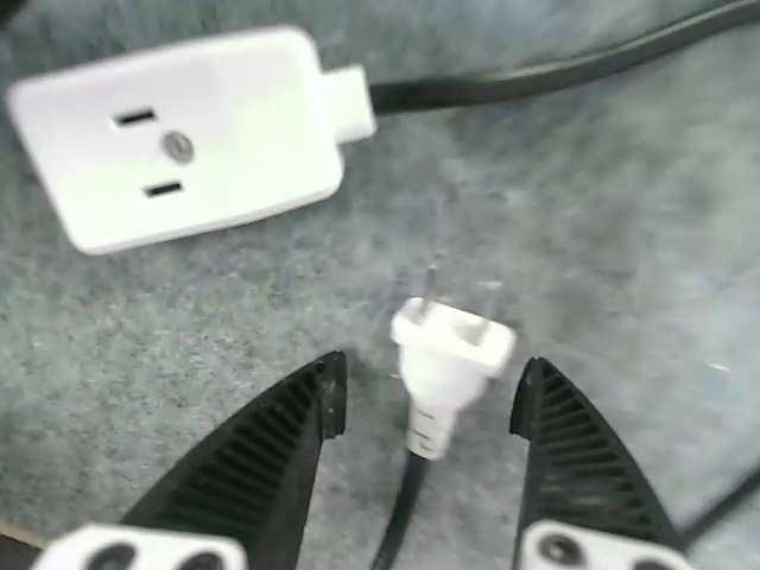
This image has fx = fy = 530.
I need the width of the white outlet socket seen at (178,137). About 29 mm.
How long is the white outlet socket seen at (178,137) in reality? About 55 mm.
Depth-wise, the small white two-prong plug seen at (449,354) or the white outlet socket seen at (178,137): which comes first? The white outlet socket.
